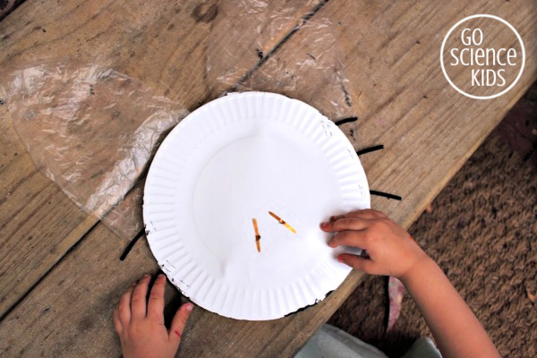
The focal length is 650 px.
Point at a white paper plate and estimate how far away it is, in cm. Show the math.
Location: (243, 189)
Endpoints: (220, 314), (283, 96)
Size in pixels = sqrt((283 - 220)^2 + (314 - 96)^2) = 227 px
True size: about 23.0 cm
Distance = focal length * true size / size in pixels = 650 * 23.0 / 227 = 65.9 cm
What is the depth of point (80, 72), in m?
0.671
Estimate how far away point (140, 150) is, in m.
0.672
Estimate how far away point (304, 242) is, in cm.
65.7
